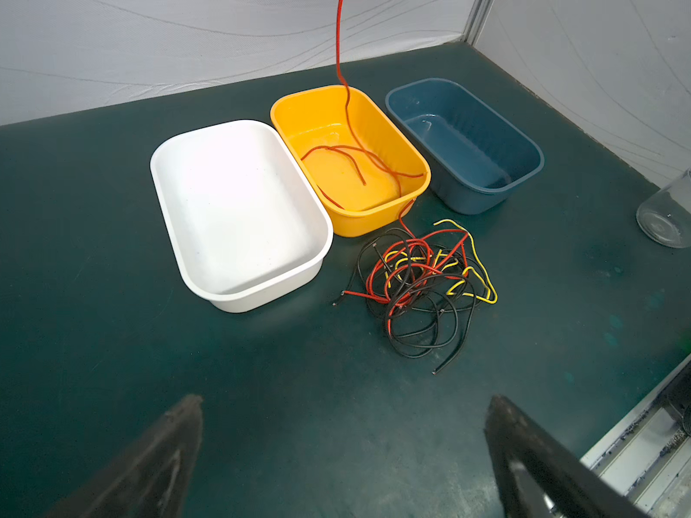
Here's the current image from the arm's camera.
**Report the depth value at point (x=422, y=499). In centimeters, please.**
It's roughly 27.0cm from the lens.

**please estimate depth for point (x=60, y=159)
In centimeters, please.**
That's 42.0cm.

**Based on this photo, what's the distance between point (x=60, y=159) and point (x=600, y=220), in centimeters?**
About 84.0cm, straight-line.

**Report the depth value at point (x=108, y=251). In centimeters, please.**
It's about 35.7cm away.

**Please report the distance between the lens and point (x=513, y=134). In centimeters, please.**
I'd estimate 46.2cm.

